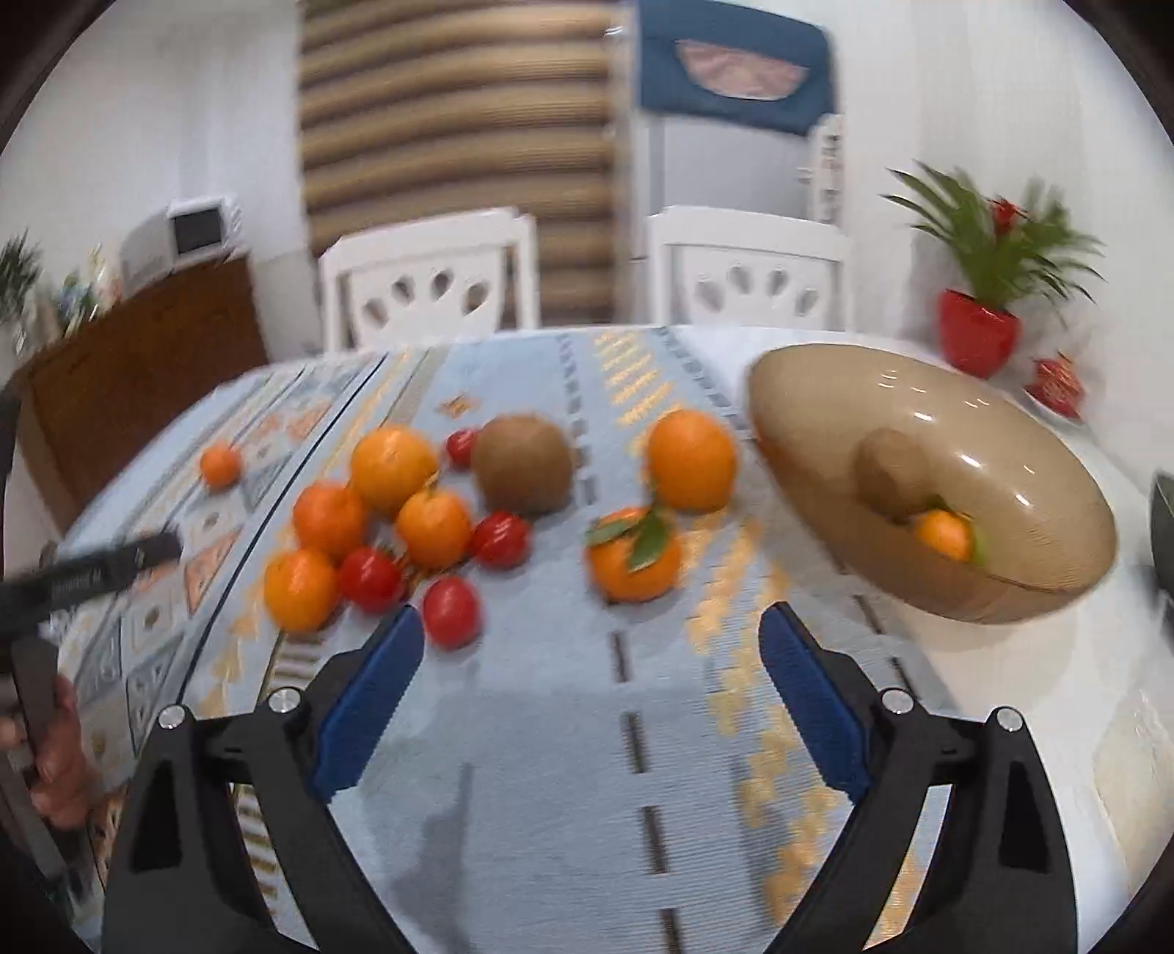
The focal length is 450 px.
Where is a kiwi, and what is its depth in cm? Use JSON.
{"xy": [523, 461], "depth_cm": 23.5}
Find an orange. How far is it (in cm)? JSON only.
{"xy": [690, 448], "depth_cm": 23.4}
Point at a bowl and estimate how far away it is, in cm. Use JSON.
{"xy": [800, 392], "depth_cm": 29.5}
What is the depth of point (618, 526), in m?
0.20
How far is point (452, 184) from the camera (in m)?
1.40
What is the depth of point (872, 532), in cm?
14.7
